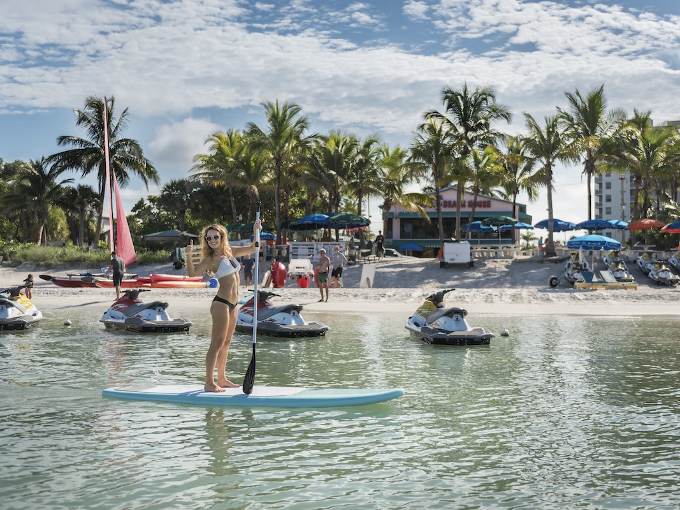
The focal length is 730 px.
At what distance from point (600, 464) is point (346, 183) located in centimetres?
3602

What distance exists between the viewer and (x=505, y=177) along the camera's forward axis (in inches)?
1679

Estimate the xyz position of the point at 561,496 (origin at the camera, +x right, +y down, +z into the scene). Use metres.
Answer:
(1.72, 1.88, 5.70)

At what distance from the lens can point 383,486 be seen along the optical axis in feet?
19.4

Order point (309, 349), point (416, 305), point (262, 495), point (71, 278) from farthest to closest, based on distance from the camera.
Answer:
1. point (71, 278)
2. point (416, 305)
3. point (309, 349)
4. point (262, 495)

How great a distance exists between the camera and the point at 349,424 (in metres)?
7.90

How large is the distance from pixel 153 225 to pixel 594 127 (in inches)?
1357

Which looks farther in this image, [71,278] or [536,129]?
[536,129]

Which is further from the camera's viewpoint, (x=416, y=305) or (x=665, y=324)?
(x=416, y=305)

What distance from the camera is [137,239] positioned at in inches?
2303

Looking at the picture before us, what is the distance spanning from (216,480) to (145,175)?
135ft

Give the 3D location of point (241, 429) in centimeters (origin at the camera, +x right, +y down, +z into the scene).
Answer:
(-103, 182, 761)

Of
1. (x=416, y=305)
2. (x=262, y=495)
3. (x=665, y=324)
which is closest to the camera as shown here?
(x=262, y=495)

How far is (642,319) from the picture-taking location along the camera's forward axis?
20681 millimetres

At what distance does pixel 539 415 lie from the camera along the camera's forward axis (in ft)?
27.8

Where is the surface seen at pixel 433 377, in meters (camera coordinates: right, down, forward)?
(1.39, 1.83, 11.00)

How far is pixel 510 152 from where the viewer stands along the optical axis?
44.5 metres

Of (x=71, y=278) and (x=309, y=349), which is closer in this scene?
(x=309, y=349)

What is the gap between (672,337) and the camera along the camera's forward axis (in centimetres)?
1623

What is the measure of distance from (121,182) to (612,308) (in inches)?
1206

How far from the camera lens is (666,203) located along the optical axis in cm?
5194

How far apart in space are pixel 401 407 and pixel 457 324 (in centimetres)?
589

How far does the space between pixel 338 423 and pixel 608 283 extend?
24347 millimetres
